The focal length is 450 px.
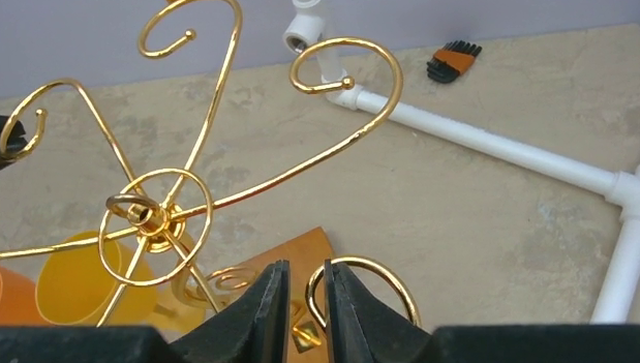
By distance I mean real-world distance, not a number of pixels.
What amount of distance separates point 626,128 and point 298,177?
0.382 meters

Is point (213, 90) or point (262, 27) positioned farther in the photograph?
point (213, 90)

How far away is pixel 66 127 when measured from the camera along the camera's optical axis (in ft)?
2.321

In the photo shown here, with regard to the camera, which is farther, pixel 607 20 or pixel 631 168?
pixel 607 20

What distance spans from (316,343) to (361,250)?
11.4 cm

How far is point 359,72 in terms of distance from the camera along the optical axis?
24.71 inches

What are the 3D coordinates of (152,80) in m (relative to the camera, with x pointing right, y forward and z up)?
(-0.269, 0.715, 0.163)

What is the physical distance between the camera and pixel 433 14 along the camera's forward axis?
0.579 meters

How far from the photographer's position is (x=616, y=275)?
41.5cm

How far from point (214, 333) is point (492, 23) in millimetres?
607

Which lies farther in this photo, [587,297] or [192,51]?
[192,51]

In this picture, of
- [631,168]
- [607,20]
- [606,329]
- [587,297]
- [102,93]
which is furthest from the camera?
[102,93]

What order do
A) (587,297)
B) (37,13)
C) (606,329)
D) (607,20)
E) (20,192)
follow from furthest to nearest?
(20,192) → (37,13) → (607,20) → (587,297) → (606,329)

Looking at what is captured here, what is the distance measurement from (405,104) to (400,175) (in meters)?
0.088

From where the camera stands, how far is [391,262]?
0.495m

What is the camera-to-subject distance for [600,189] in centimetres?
46.3

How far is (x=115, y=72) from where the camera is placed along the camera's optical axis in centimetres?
70.9

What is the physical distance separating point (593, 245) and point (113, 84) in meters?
0.713

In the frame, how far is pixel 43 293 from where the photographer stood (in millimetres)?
385

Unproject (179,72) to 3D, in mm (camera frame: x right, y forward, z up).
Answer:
(-221, 700, 171)

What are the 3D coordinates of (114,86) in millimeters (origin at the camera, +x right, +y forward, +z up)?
(-338, 729, 156)

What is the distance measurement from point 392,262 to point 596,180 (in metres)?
0.225

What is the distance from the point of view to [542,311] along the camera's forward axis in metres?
0.440
